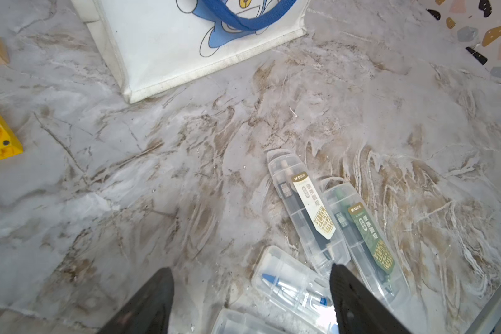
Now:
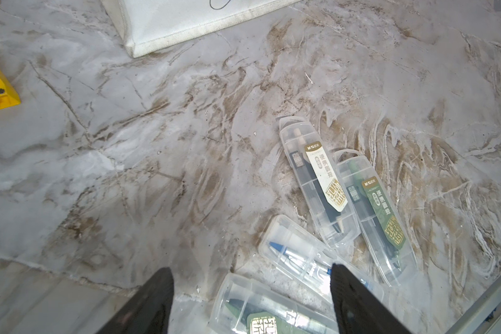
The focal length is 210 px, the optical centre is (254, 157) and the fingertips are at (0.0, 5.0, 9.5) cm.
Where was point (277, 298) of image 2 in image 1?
[272, 332]
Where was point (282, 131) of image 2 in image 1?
[271, 163]
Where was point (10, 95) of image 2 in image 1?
[14, 145]
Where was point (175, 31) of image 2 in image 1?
[168, 77]
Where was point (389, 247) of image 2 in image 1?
[380, 272]
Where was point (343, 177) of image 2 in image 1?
[330, 204]
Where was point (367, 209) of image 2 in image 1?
[355, 235]
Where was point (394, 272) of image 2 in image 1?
[387, 297]
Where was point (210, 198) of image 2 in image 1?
[203, 232]
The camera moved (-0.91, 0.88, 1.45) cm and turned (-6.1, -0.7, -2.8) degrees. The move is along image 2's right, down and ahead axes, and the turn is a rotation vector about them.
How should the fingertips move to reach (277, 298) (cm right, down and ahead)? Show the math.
Match in image 1: (272, 332)
Lens distortion: small
Corrected for the turn = (272, 332) rotated by (6.1, 0.7, 2.8) degrees = (266, 298)
Disparity in x = 266 - 277 = -11 px
Pixels from centre = 266 - 254 = 12 px
Depth = (focal length · move right - pixels from centre · move ahead) / disparity = (210 · (-0.91) - 12 · 1.45) / (-11) = (-191.1 - 17.4) / (-11) = -208.5 / (-11) = 19.0 cm
Right of the camera ≈ 2.1 cm
Down from the camera ≈ 11.9 cm
From the fingertips = (right, down, depth) - fingertips = (2.1, 11.9, 19.0) - (0.0, 5.0, 9.5) = (2.1, 6.9, 9.5) cm
Is that point where the fingertips would close? no
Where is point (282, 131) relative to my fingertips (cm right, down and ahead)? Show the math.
Match in image 1: (271, 163)
Lens distortion: small, but non-square pixels can throw off triangulation
Depth ≈ 23.6 cm
Right of the camera ≈ 3.2 cm
Down from the camera ≈ -2.7 cm
From the fingertips = (right, down, depth) - fingertips = (3.2, -2.7, 23.6) - (0.0, 5.0, 9.5) = (3.2, -7.7, 14.1) cm
Is that point where the fingertips would close? no
